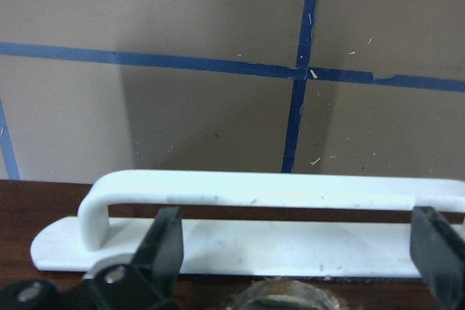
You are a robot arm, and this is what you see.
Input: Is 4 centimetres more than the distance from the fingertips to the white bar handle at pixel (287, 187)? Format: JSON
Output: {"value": true}
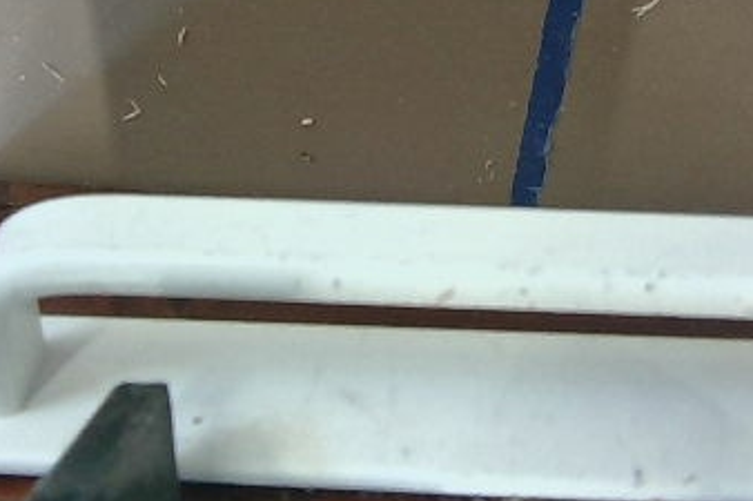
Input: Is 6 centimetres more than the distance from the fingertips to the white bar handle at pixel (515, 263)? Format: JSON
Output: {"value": true}
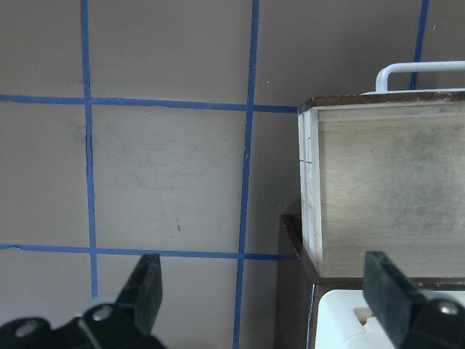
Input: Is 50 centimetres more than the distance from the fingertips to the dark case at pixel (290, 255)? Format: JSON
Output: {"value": true}
